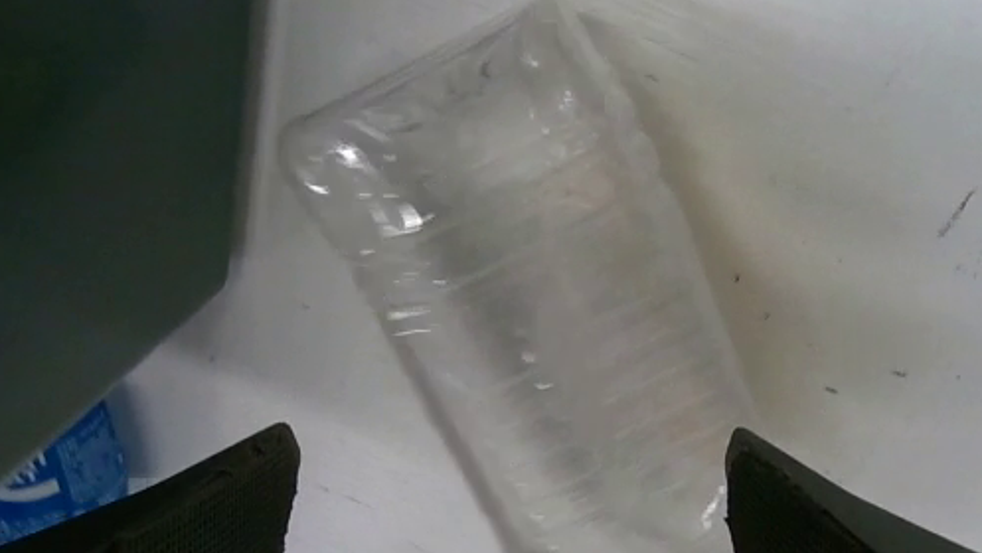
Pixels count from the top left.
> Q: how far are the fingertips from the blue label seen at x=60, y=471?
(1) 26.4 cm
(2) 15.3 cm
1
